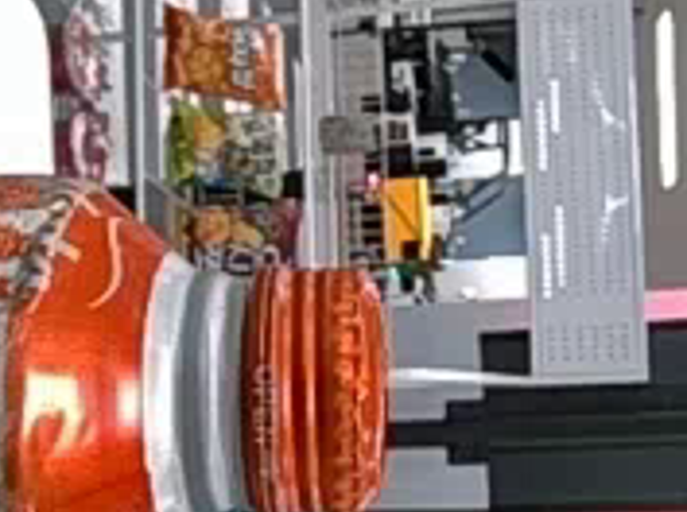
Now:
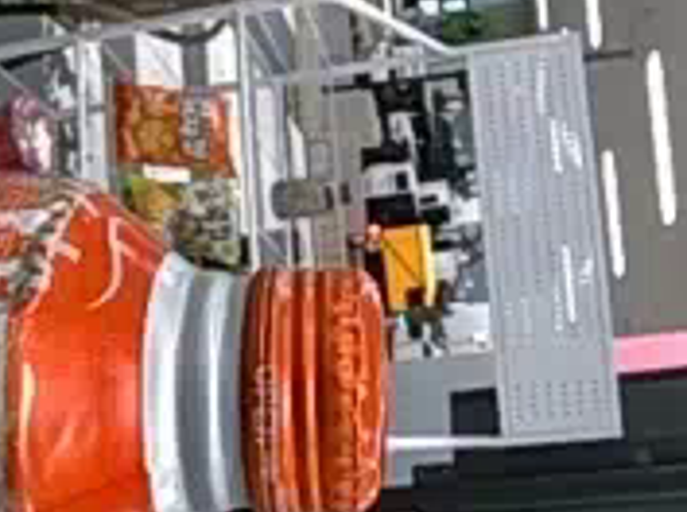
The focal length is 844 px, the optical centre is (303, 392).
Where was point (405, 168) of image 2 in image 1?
[406, 119]
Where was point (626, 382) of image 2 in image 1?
[654, 329]
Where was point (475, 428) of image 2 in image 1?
[505, 367]
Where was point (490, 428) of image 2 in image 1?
[521, 368]
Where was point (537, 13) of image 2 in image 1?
out of view
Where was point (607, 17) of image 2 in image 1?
out of view
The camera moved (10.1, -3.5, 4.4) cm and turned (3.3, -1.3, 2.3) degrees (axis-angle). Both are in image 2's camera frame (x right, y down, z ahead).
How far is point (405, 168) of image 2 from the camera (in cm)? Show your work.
In image 1: (406, 119)
Lens distortion: small
Corrected for the turn = (406, 119) rotated by (-3.3, 1.3, -2.3) degrees = (414, 167)
Parallax in x = 414 - 405 = 9 px, too small to triangulate
Depth by eye ~ 816.4 cm
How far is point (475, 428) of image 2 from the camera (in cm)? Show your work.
In image 1: (505, 367)
Lens distortion: small
Corrected for the turn = (505, 367) rotated by (-3.3, 1.3, -2.3) degrees = (525, 407)
Parallax in x = 525 - 475 = 50 px
Pixels from centre = 525 - 303 = 222 px
Depth = (focal length * move right - pixels from centre * move ahead) / parallax = (844 * 10.1 - 222 * 4.4) / 50 = (8524.4 - 976.8) / 50 = 7547.6 / 50 = 151.0 cm
